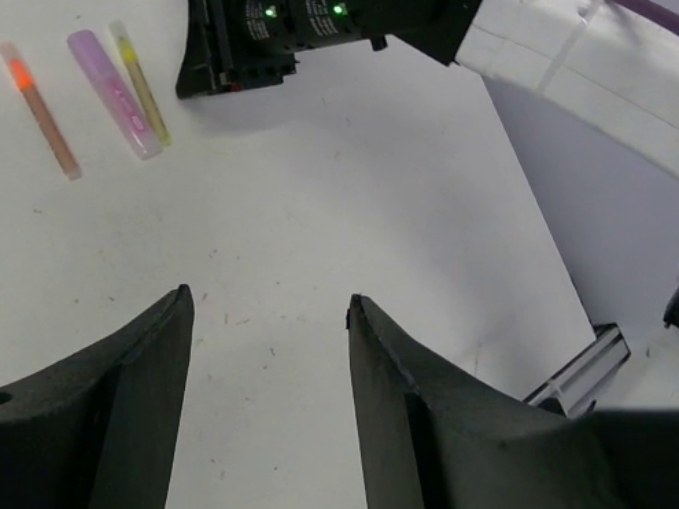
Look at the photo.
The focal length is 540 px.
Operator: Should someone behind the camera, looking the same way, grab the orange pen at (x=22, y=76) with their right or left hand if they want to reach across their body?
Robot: Right.
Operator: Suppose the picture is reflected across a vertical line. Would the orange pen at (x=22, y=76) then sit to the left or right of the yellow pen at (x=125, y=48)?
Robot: Right.
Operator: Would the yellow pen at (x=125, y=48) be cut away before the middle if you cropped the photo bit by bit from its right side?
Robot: No.
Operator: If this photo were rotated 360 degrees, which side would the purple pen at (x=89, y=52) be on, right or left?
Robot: Left.
